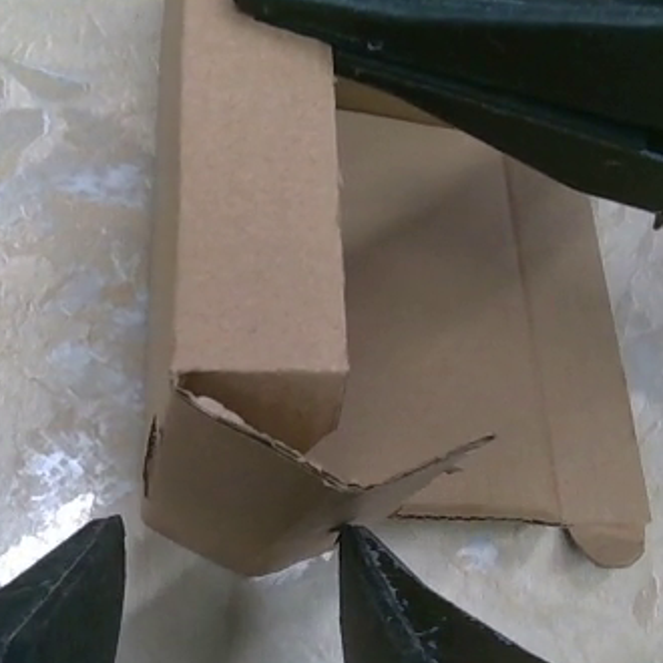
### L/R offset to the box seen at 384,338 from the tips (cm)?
It's 3.8cm to the right.

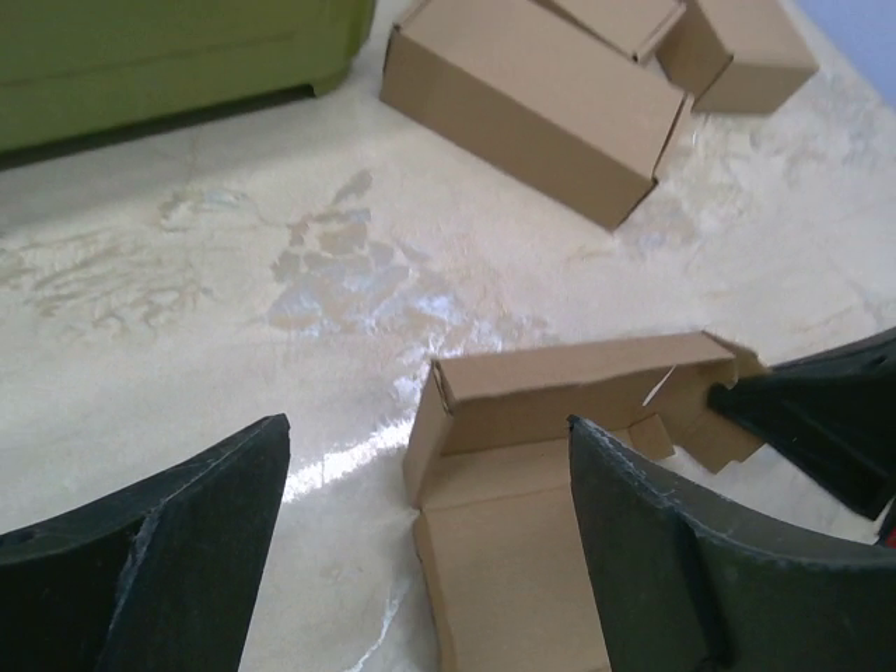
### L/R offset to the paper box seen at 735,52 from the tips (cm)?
It's 21.5cm to the right.

